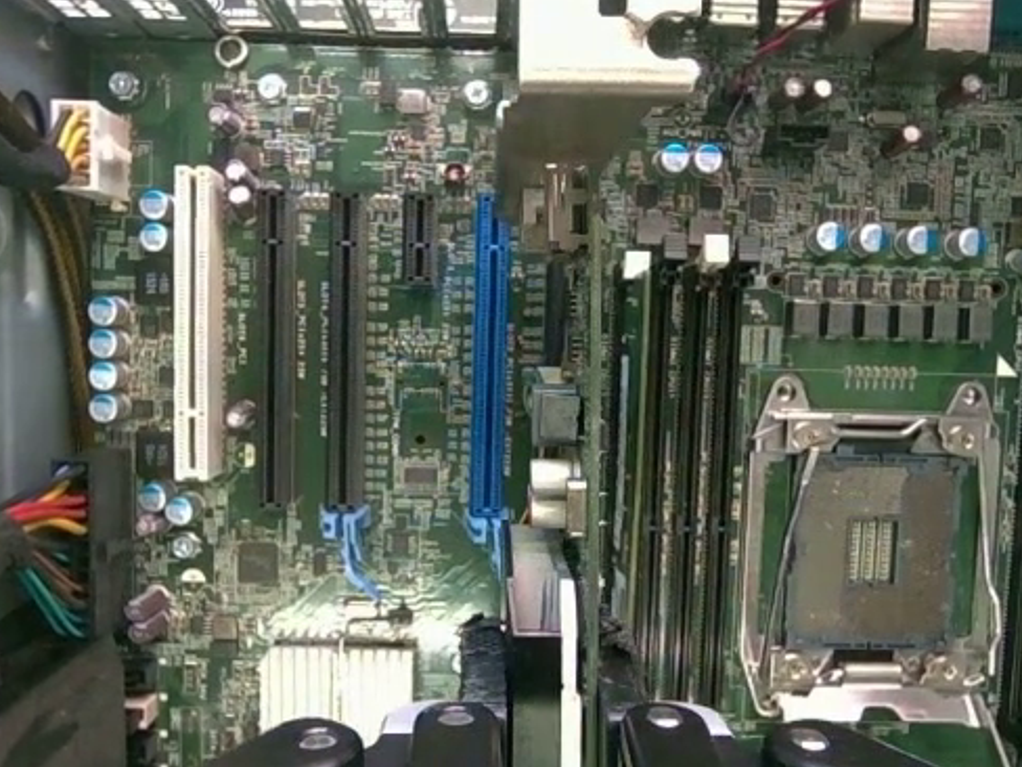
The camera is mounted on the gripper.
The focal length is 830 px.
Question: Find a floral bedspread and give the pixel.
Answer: not visible

